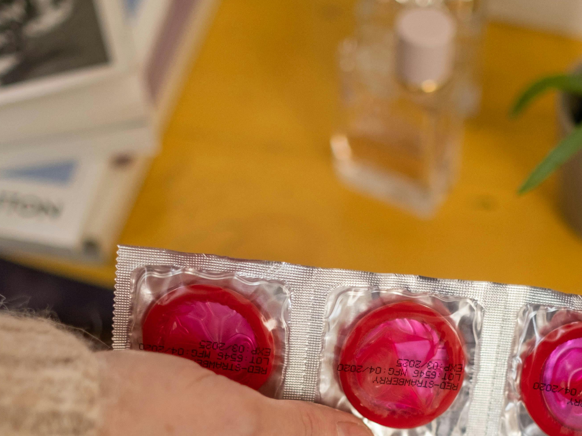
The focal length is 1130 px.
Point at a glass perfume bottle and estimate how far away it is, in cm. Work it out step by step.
Position in the image: (401, 110)
Edges: (395, 204), (406, 8)
Size in pixels = sqrt((406 - 395)^2 + (204 - 8)^2) = 196 px
Actual size ≈ 8.2 cm
Distance = focal length * actual size / size in pixels = 1130 * 8.2 / 196 = 47.3 cm
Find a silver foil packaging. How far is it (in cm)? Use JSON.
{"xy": [430, 357], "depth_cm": 35.7}
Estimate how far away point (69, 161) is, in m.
0.465
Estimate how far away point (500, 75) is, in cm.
50.8
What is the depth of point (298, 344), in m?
0.357
